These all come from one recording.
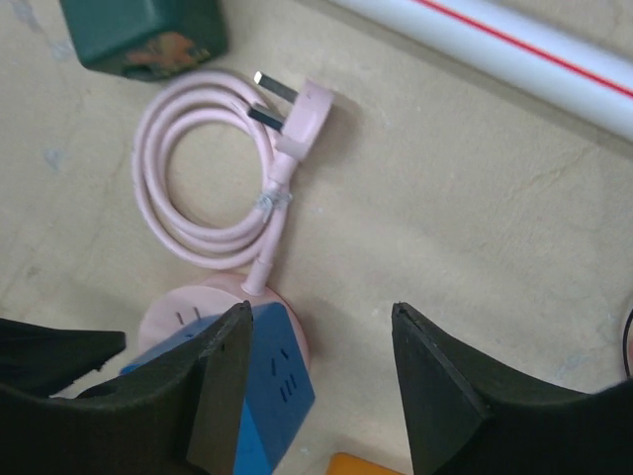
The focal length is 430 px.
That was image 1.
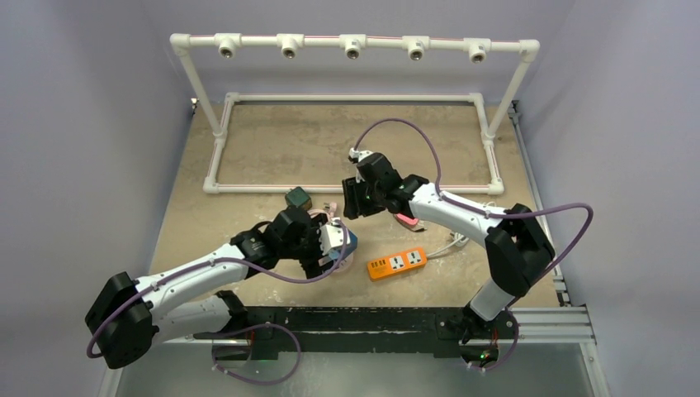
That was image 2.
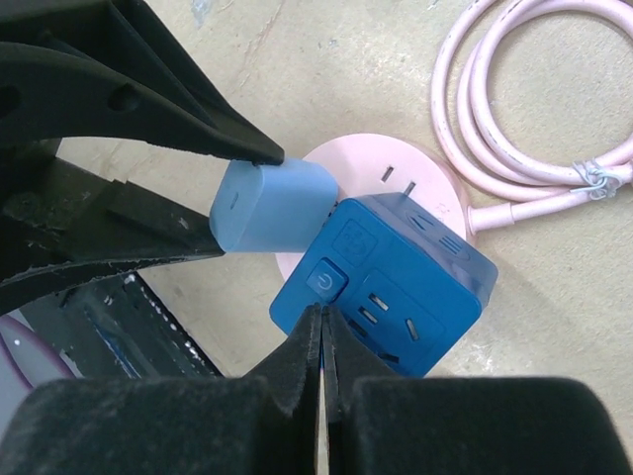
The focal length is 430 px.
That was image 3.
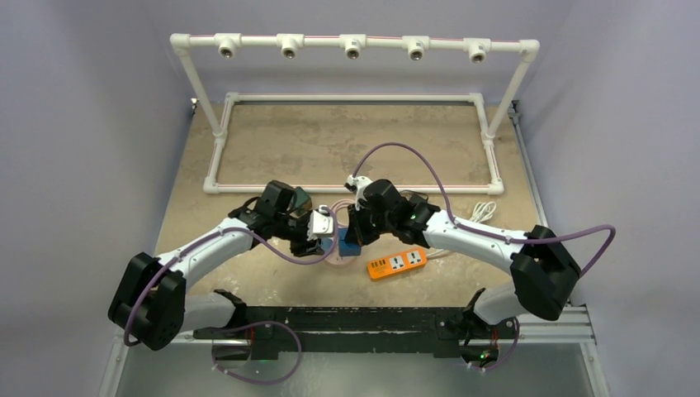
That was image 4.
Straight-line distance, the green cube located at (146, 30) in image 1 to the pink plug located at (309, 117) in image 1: 7.9 cm.
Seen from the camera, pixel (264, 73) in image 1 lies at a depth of 23.3 cm.
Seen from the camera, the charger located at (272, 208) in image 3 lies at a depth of 17.7 cm.
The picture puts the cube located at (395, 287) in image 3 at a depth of 14.0 cm.
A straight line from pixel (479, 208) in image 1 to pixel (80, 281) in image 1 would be 26.6 cm long.
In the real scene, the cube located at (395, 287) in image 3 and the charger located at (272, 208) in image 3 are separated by 6.4 cm, point to point.
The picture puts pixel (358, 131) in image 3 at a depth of 23.4 cm.
